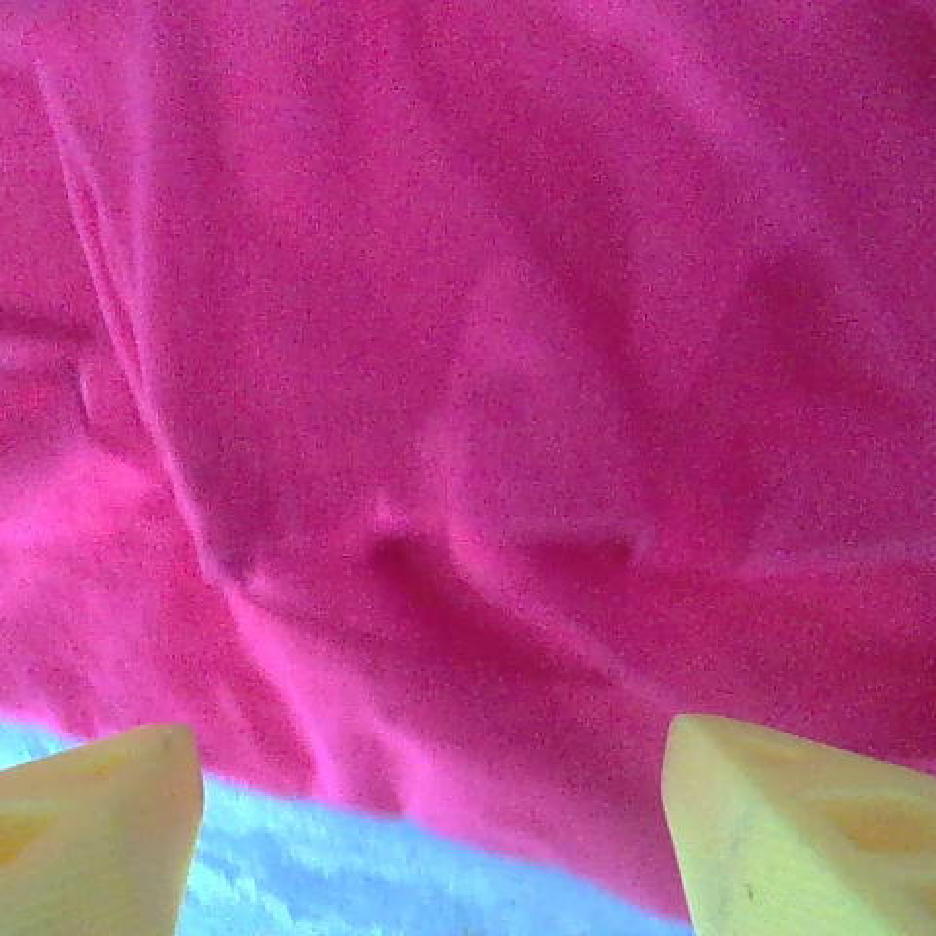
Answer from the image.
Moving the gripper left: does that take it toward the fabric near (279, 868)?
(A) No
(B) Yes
(B)
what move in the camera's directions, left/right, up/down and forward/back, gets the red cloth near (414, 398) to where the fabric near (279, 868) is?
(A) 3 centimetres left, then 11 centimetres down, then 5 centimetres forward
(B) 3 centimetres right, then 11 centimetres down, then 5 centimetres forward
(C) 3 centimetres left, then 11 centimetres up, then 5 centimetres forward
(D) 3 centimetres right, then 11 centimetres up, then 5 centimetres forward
(A)
